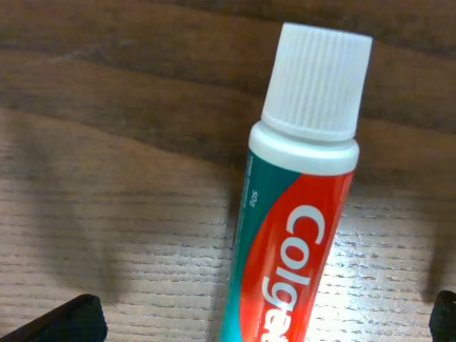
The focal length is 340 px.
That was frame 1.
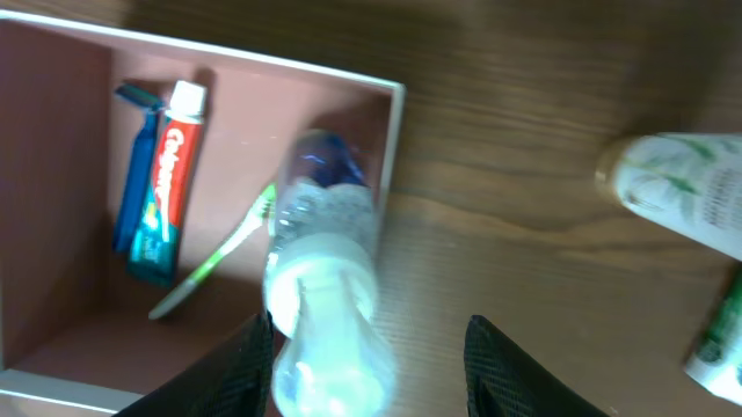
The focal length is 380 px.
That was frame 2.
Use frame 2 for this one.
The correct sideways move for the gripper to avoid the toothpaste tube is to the right.
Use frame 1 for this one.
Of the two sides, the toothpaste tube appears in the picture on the right.
